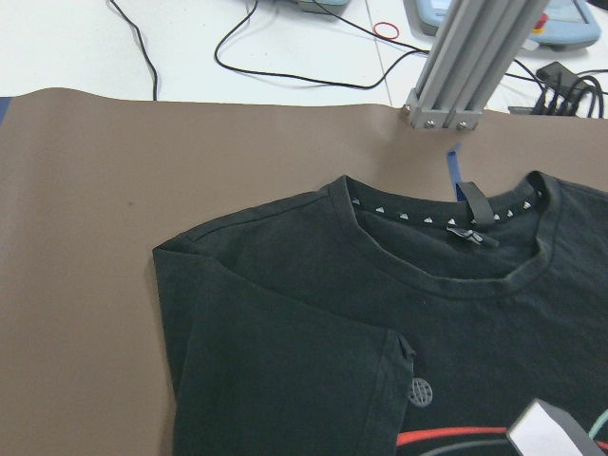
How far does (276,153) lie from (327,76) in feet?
0.904

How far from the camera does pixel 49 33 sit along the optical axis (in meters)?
0.599

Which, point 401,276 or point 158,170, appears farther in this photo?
point 158,170

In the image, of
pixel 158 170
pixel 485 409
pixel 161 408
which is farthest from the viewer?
pixel 158 170

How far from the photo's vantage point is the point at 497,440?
28.0cm

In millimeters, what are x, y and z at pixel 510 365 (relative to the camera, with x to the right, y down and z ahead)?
(144, 94, 309)

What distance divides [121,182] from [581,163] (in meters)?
0.425

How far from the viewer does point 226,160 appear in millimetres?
384

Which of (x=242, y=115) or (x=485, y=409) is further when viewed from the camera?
(x=242, y=115)

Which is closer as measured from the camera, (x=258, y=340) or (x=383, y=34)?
(x=258, y=340)

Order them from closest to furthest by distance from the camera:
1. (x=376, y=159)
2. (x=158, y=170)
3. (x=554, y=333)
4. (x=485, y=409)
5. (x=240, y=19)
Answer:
(x=485, y=409), (x=554, y=333), (x=158, y=170), (x=376, y=159), (x=240, y=19)

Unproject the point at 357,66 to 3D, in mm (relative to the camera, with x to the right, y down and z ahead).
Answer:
(77, -238, 639)

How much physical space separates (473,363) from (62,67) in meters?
0.586

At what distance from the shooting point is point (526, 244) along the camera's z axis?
0.366 metres

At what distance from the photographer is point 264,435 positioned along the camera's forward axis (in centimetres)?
26.9

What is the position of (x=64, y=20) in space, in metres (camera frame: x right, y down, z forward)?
(-0.338, -0.295, 0.617)

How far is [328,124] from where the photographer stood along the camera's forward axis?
0.418 m

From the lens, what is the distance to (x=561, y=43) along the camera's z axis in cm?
68.8

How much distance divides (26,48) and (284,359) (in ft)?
1.828

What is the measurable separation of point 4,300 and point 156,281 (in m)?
0.099

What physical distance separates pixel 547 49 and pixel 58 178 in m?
0.724

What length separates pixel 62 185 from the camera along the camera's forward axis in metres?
0.351

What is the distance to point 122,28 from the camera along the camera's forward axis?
62.2 cm
